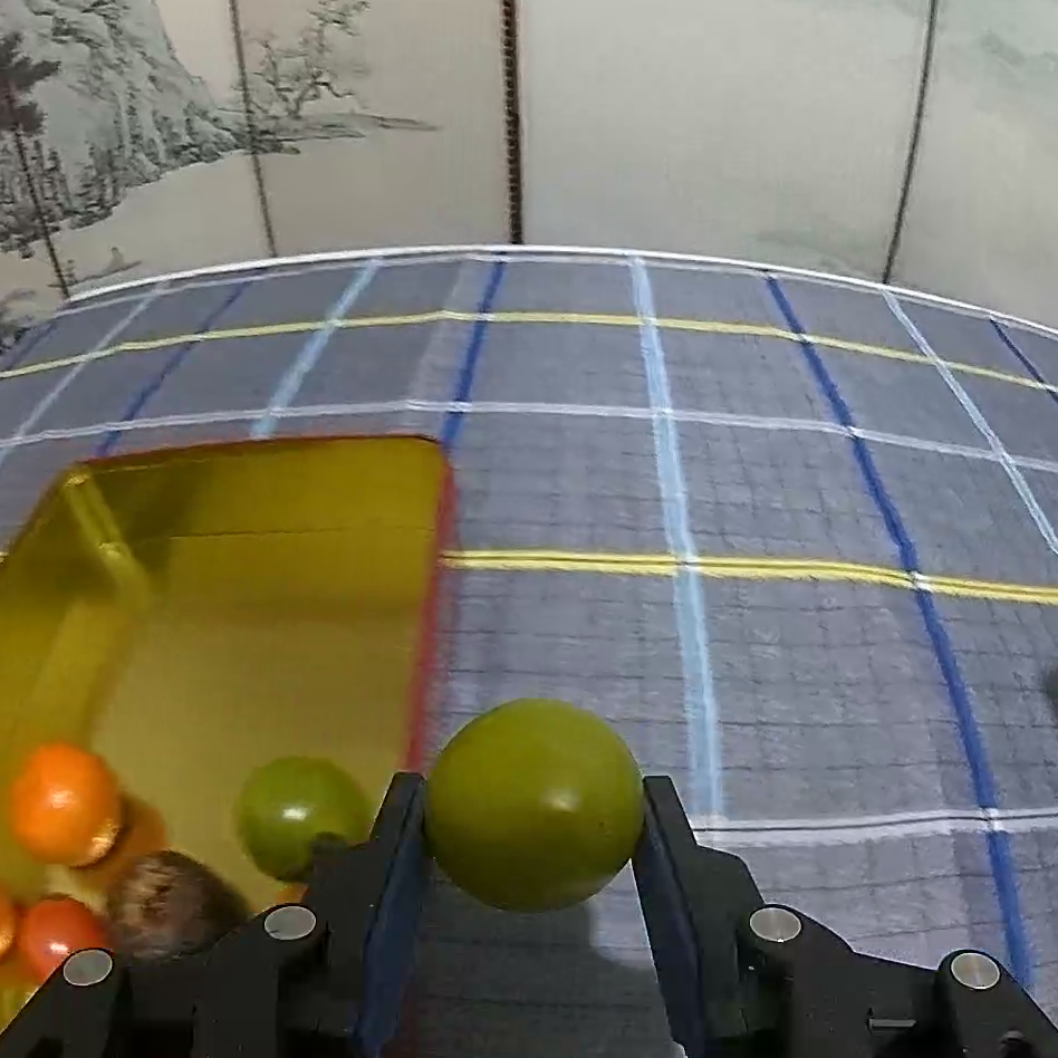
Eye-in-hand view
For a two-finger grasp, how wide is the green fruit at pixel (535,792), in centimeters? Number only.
3
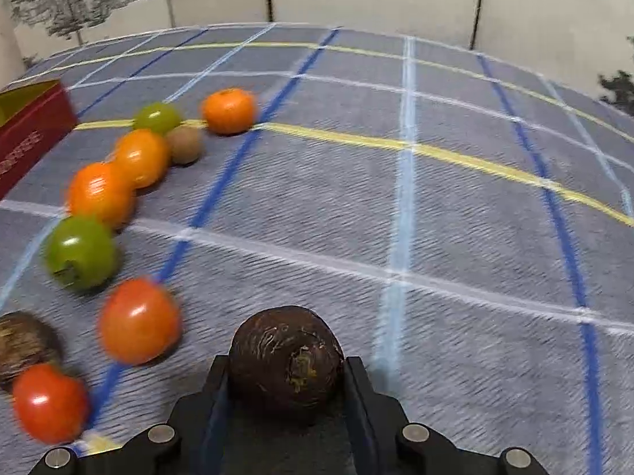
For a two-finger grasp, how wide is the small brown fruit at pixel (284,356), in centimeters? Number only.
4
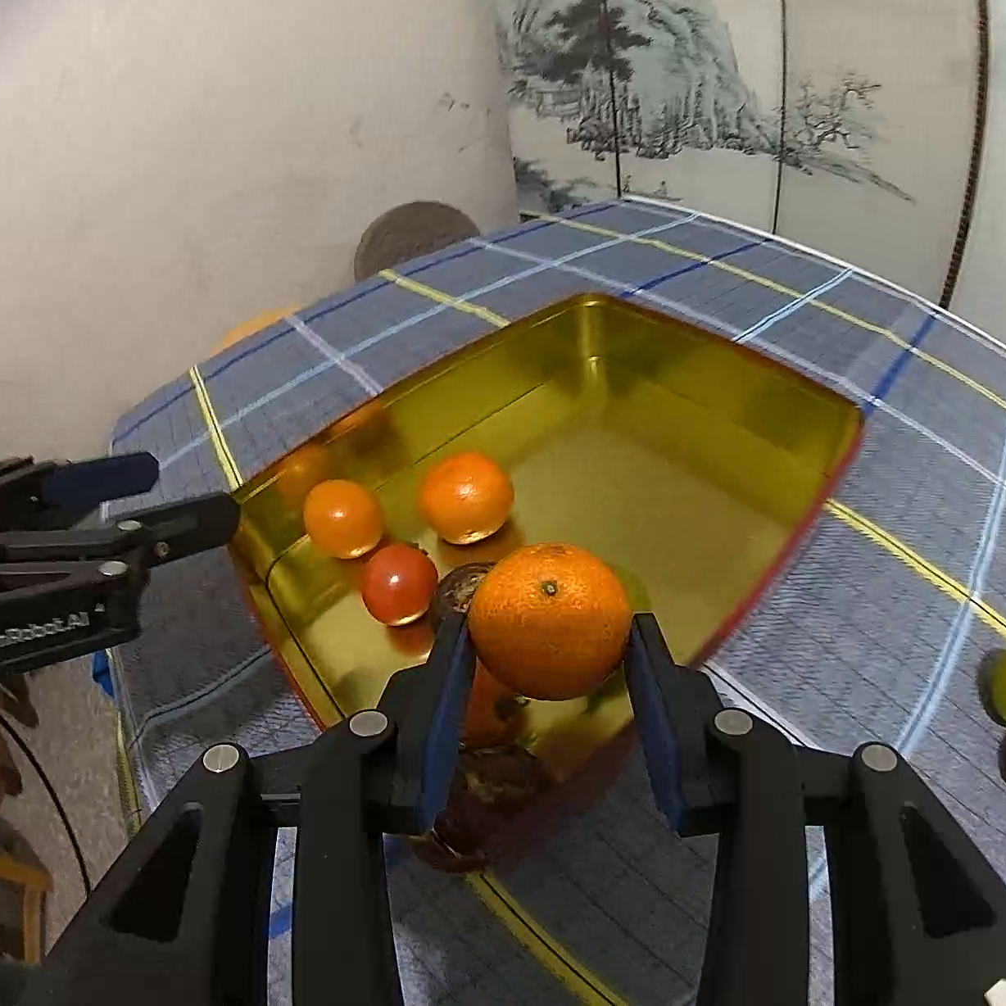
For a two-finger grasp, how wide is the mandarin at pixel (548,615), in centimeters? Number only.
4
